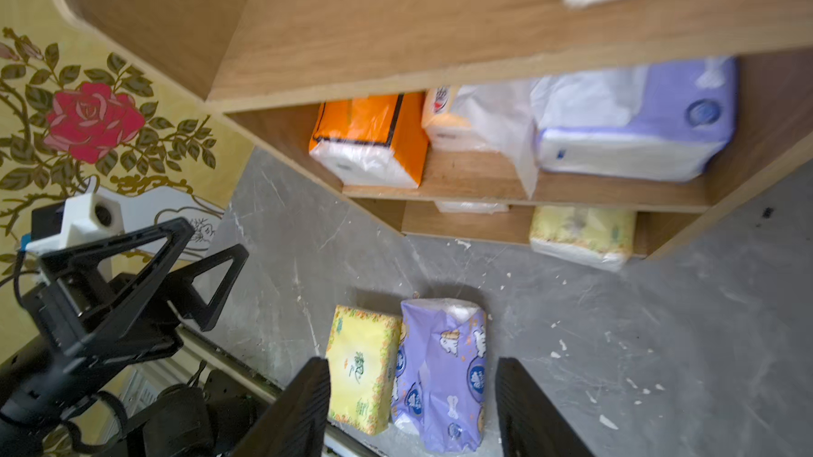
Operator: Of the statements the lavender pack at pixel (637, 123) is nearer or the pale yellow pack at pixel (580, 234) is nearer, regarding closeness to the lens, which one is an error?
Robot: the pale yellow pack is nearer
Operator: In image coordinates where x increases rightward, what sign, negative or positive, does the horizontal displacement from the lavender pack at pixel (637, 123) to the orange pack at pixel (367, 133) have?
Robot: negative
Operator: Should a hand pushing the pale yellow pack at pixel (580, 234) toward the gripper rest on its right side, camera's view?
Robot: yes
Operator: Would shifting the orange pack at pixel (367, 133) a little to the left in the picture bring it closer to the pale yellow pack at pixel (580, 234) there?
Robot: no
